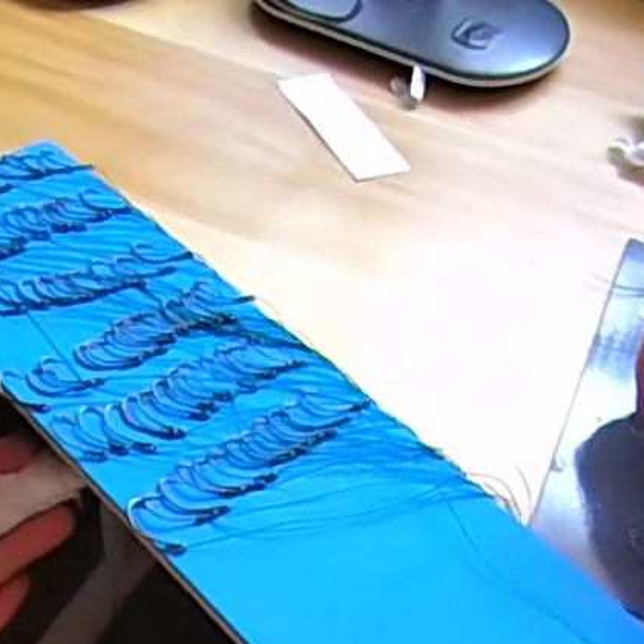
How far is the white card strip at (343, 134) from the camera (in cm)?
49.6
